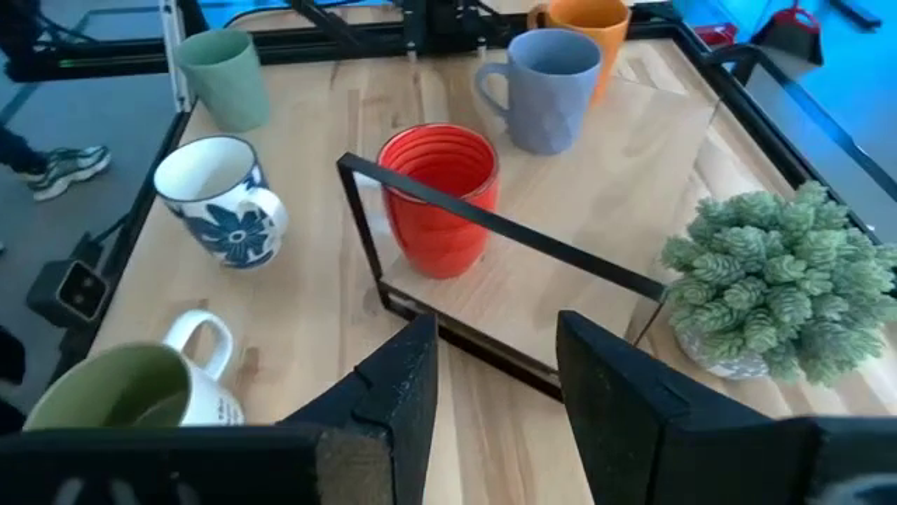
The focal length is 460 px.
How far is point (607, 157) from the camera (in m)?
0.478
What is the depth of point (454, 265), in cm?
36.5
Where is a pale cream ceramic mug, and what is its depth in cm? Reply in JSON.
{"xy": [135, 386], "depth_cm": 32.7}
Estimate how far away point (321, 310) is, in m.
0.420
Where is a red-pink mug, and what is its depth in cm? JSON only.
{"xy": [437, 153], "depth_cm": 35.3}
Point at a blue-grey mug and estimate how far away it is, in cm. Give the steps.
Location: (550, 126)
Endpoints: (511, 42), (580, 124)
Apparent size = √((580 - 511)² + (124 - 42)²) = 107 px
True size ≈ 10.3 cm
Distance = focal length · true size / apparent size = 460 · 10.3 / 107 = 44.3 cm
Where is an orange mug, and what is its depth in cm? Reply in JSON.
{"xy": [608, 20], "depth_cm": 49.8}
